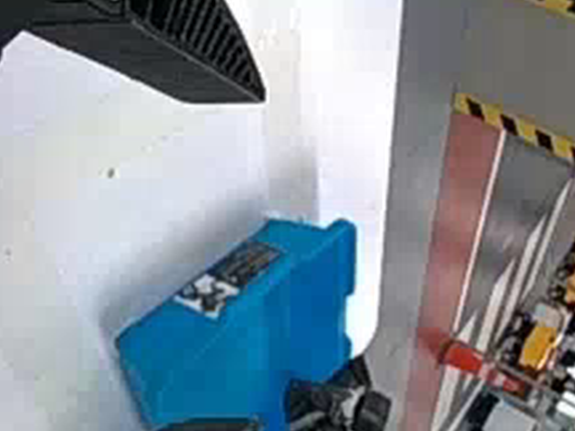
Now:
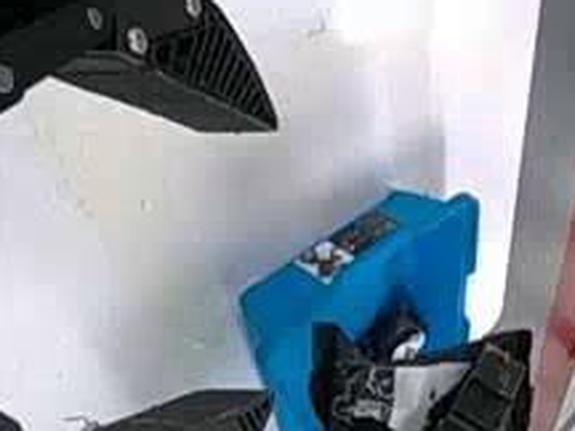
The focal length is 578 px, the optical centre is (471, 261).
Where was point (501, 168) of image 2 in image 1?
[372, 190]
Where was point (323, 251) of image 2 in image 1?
[204, 285]
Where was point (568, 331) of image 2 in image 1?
[435, 339]
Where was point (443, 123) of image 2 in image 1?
[315, 145]
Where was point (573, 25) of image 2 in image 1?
[421, 42]
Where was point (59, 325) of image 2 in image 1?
out of view
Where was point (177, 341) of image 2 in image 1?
[47, 393]
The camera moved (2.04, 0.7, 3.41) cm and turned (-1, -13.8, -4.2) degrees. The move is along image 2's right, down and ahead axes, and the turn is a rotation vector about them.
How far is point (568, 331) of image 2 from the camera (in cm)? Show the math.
In image 1: (435, 339)
Lens distortion: small
Without the rotation = (435, 339) rotated by (1, 13.8, 4.2) degrees = (570, 332)
Shift in x = 570 - 568 = 2 px, too small to triangulate
Depth by eye ≈ 482.9 cm
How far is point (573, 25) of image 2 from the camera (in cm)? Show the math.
In image 1: (421, 42)
Lens distortion: small
Without the rotation = (421, 42) rotated by (1, 13.8, 4.2) degrees = (578, 30)
Shift in x = 578 - 573 = 5 px, too small to triangulate
Depth by eye ≈ 222.4 cm
